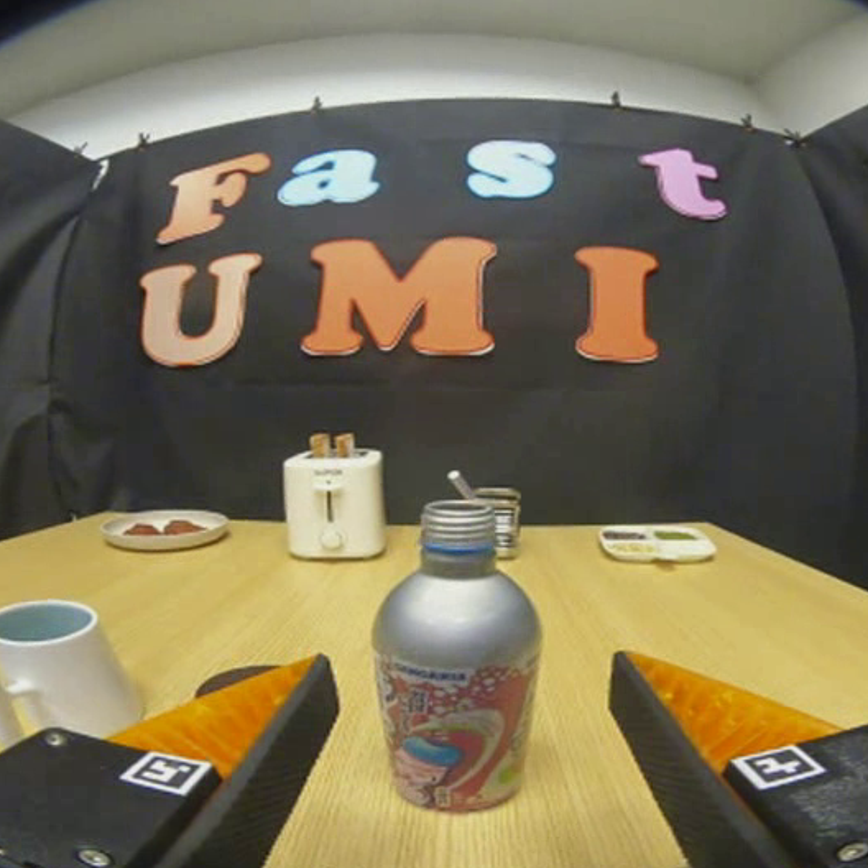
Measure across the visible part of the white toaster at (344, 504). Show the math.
Actual size ~ 14.5 cm
Endpoints: (284, 508), (383, 502)
Size in the image = sqrt((383 - 284)**2 + (508 - 502)**2) = 99 px
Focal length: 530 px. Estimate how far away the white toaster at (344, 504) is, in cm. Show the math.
Depth = focal length * actual size / size in the image = 530 * 14.5 / 99 = 77.6 cm
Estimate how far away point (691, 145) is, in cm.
84.9
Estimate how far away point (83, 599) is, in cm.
47.6
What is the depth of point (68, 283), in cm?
91.8
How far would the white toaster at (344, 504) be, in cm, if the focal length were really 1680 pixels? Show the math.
Depth = focal length * actual size / size in the image = 1680 * 14.5 / 99 = 246.1 cm
